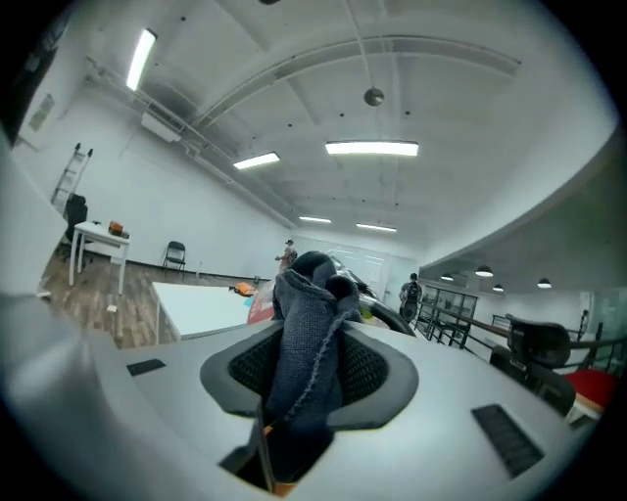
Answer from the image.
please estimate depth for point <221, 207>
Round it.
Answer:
That's 396 centimetres.
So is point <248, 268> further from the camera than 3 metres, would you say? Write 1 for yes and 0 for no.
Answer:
1
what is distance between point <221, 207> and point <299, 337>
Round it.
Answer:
They're about 488 centimetres apart.
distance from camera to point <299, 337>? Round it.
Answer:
Roughly 8 centimetres from the viewpoint.
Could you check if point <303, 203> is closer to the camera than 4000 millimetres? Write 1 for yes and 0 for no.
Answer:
0
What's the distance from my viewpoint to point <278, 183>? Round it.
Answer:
Somewhere near 482 centimetres.
